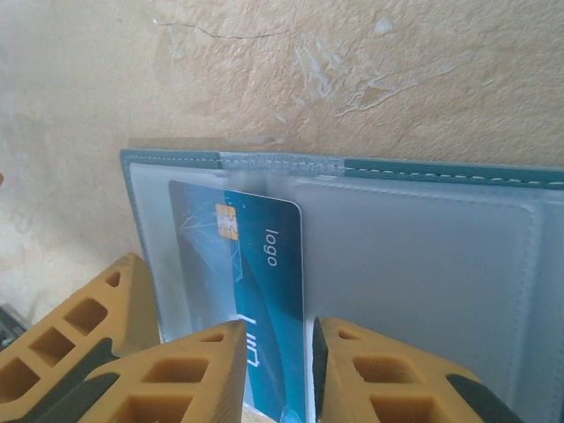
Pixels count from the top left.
Input: The blue VIP card at column 240, row 238 is the target. Which way does the card holder at column 449, row 269 have to move in the image to reach it, right or left?
Output: Left.
Input: fingertips past the blue VIP card at column 240, row 238 after moving the gripper 7 centimeters forward?
Output: Yes.
Input: Which vertical direction in the image should the gripper move in to line up with the card holder at column 449, row 269?
Output: Up.
